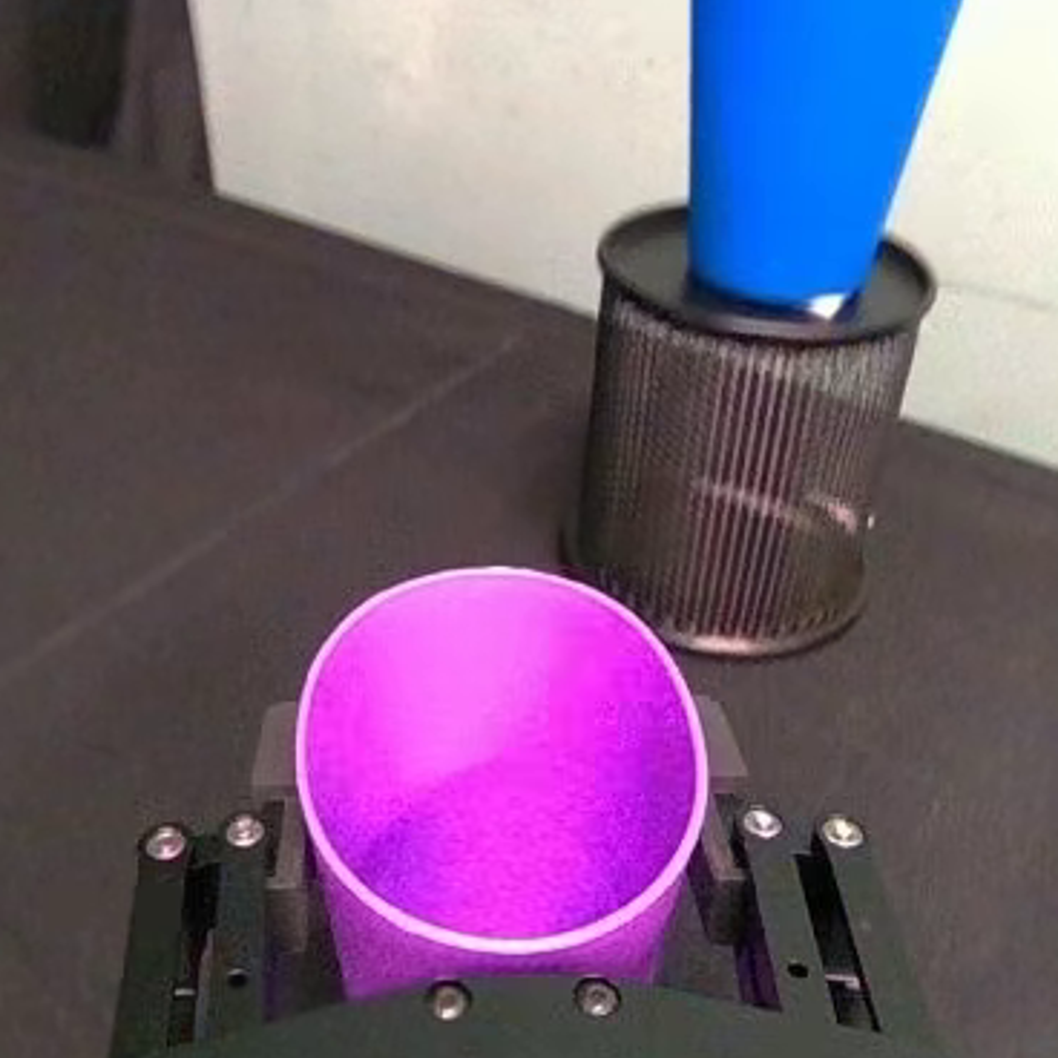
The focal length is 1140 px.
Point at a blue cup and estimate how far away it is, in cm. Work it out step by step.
Position in the image: (823, 21)
Endpoints: (694, 113), (921, 113)
Size in the image = 921 - 694 = 227 px
True size: about 5.0 cm
Distance = focal length * true size / size in the image = 1140 * 5.0 / 227 = 25.1 cm
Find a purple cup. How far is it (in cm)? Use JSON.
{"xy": [498, 725], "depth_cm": 17.1}
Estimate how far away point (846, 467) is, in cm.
28.1
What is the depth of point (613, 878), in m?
0.168
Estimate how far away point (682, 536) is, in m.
0.292
